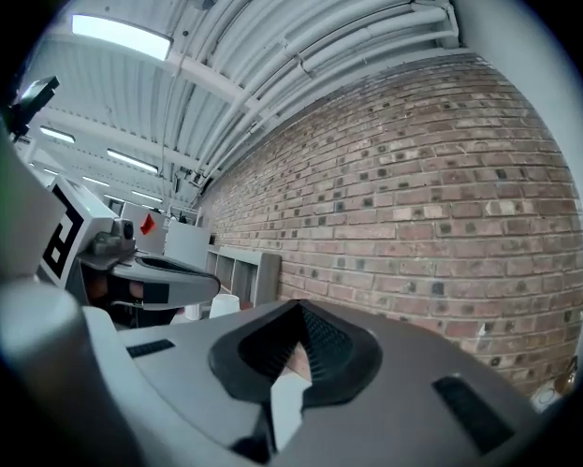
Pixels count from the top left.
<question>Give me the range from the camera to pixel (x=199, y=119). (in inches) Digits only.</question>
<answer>54.2</answer>
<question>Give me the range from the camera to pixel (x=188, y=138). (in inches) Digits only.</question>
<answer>67.0</answer>
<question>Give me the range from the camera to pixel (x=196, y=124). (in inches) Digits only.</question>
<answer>57.7</answer>
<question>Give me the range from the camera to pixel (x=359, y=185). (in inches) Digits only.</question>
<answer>20.7</answer>
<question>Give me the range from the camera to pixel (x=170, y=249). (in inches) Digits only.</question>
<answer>49.4</answer>
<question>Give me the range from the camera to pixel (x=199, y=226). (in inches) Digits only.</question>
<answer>98.0</answer>
